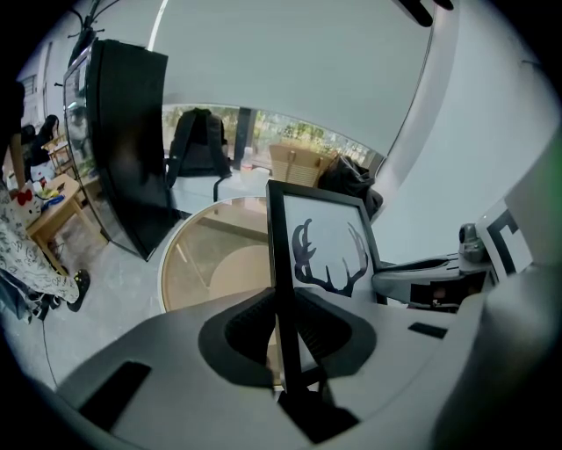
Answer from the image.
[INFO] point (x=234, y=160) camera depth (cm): 80.0
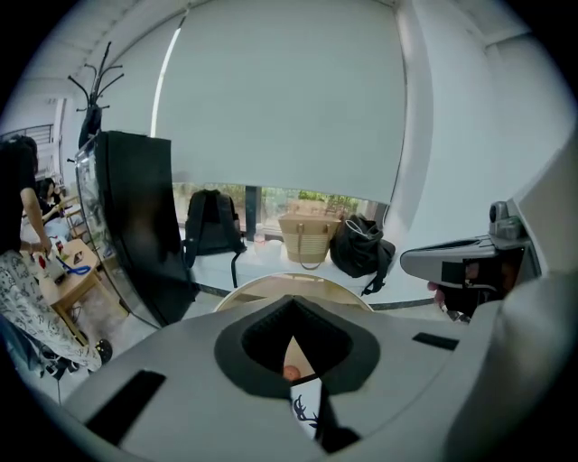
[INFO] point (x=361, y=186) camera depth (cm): 74.0
